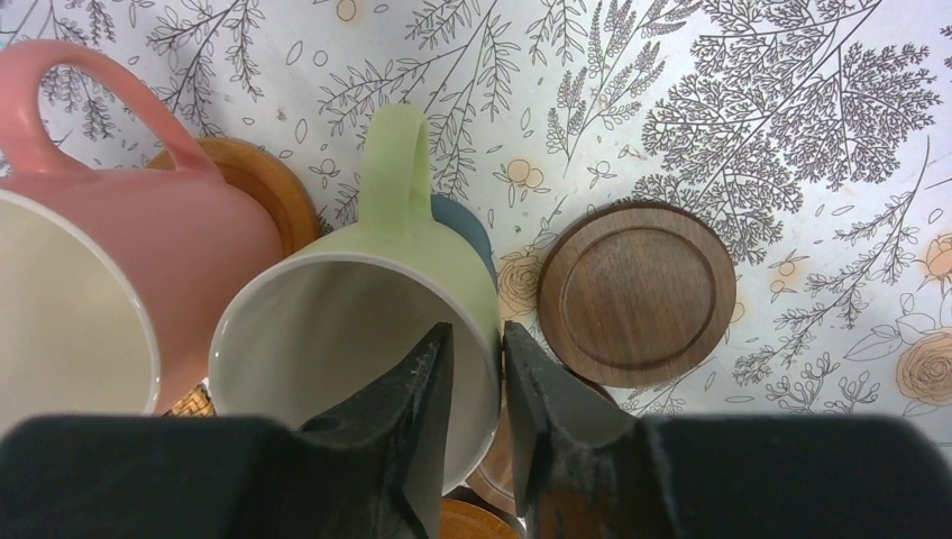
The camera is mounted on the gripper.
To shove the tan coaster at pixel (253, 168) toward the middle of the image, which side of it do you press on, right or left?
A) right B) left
B) left
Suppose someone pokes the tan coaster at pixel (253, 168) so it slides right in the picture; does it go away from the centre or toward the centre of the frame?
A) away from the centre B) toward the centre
B) toward the centre
